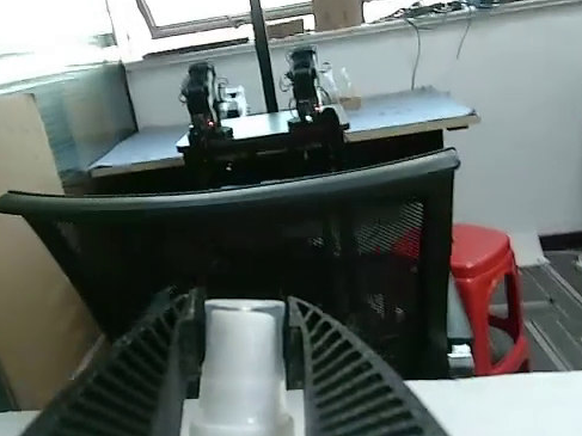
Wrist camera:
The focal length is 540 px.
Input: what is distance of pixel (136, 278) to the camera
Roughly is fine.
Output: 0.6 m
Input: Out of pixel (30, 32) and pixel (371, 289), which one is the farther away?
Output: pixel (30, 32)
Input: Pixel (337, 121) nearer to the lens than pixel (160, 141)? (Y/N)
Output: Y
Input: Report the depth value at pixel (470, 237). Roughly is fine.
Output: 1.6 m
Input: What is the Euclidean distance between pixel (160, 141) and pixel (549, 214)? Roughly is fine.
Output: 1.6 m
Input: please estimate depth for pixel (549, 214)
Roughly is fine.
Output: 2.4 m
